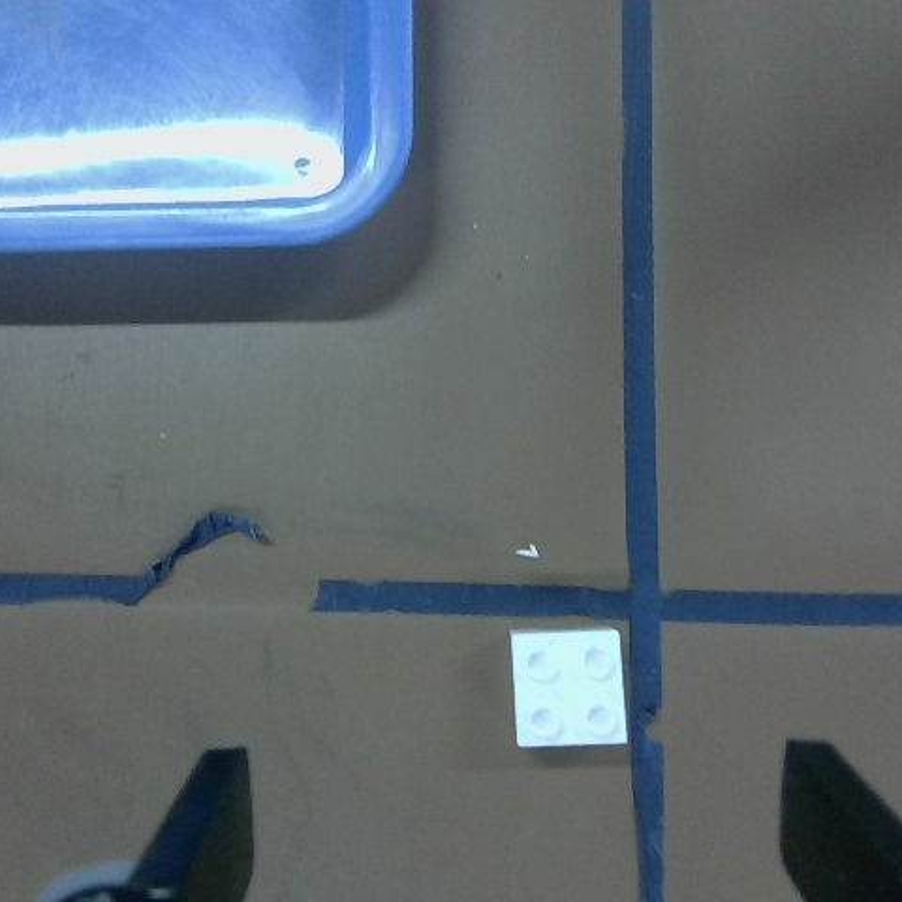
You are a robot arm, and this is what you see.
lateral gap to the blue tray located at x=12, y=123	164mm to the left
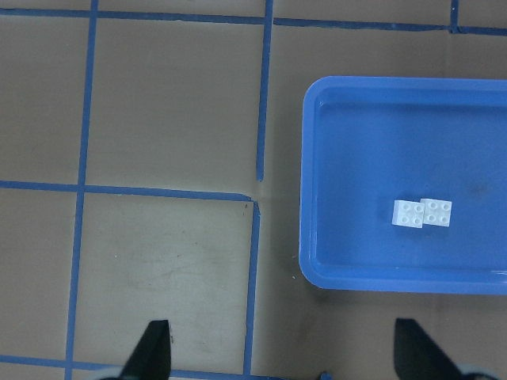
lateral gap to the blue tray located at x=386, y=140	158mm to the right
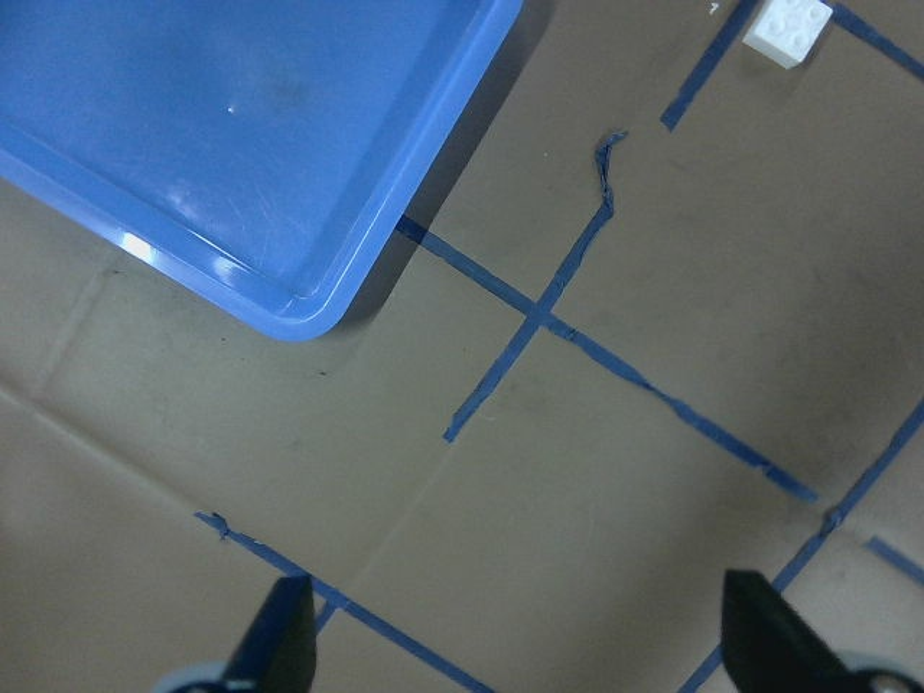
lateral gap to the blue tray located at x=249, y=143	145mm to the left
